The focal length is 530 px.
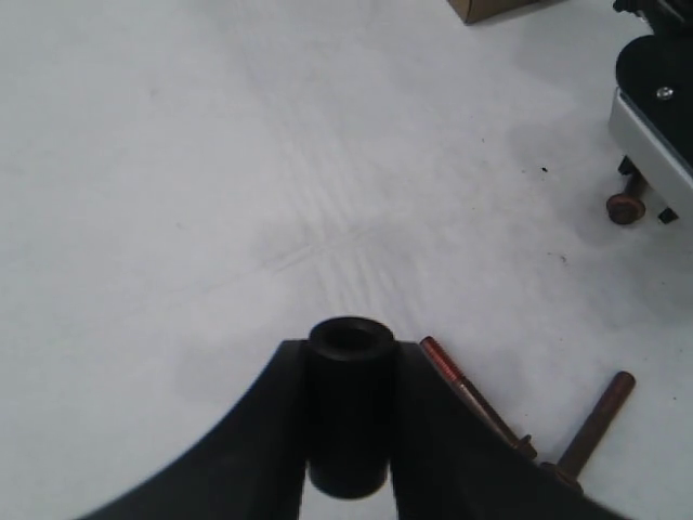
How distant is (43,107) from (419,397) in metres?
0.366

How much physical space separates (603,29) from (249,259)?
30.5cm

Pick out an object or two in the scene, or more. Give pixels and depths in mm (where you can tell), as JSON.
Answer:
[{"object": "cardboard box", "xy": [494, 10]}, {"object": "black sleeve", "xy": [350, 423], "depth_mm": 106}]

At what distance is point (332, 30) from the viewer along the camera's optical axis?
0.396 meters

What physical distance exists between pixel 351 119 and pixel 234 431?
11.71 inches

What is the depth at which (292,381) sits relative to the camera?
95 millimetres

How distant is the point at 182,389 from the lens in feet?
0.903

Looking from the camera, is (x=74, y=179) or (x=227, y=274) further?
(x=74, y=179)

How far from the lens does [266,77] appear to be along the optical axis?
0.375 m

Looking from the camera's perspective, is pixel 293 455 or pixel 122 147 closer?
pixel 293 455

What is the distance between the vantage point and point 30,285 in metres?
0.303

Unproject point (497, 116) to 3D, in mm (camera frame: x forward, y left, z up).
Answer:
(356, -100, 80)

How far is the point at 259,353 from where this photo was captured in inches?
11.15

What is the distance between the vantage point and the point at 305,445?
10.8 centimetres

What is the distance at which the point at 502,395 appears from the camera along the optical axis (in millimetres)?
272

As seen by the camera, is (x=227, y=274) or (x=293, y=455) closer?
(x=293, y=455)

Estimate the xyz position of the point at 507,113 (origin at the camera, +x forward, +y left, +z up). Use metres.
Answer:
(0.358, -0.107, 0.082)

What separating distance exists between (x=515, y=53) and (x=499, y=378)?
9.19 inches
